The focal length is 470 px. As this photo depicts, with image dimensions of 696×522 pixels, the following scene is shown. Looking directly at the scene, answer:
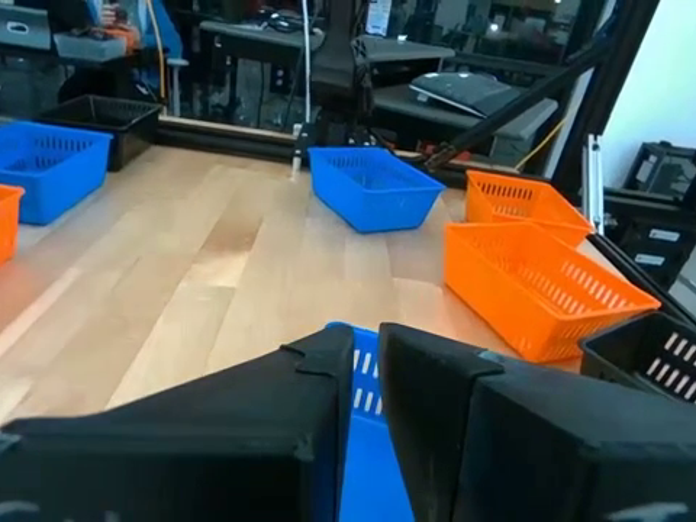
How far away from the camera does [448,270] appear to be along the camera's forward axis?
44.8cm

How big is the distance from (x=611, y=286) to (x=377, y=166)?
0.33m

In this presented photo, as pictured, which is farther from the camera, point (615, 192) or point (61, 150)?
point (615, 192)

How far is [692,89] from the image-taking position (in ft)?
8.24

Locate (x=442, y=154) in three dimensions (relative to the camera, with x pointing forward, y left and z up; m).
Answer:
(0.744, -0.147, 0.166)

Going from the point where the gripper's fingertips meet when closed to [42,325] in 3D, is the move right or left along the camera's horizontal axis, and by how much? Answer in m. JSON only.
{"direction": "left", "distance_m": 0.219}

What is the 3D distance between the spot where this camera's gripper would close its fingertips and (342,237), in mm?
413

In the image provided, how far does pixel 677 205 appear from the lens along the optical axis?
0.76 m

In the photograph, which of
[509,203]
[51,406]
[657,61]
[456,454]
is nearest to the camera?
[456,454]

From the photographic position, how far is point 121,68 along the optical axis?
72.76 inches

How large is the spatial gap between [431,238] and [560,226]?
136 mm

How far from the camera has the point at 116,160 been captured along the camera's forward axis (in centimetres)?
57.3

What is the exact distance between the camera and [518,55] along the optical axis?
3021mm

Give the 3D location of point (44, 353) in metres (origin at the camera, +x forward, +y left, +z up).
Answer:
(0.294, 0.199, -0.060)

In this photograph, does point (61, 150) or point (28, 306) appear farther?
point (61, 150)

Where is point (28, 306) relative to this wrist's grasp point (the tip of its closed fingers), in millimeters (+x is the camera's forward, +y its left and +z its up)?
(221, 240, -13)

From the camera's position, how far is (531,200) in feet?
2.05

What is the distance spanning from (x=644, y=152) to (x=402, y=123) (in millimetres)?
2379

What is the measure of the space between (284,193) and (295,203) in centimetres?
3.3

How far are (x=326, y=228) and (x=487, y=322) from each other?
208mm

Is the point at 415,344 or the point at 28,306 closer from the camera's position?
the point at 415,344

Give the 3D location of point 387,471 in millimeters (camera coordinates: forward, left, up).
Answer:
(259, -22, -117)

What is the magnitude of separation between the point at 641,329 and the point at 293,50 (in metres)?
0.90

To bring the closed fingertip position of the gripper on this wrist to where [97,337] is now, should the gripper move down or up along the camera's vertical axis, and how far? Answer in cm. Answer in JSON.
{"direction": "down", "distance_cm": 3.3}

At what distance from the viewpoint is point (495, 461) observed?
51 mm

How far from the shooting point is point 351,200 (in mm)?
530

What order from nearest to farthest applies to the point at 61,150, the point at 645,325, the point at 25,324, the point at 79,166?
the point at 25,324 → the point at 645,325 → the point at 79,166 → the point at 61,150
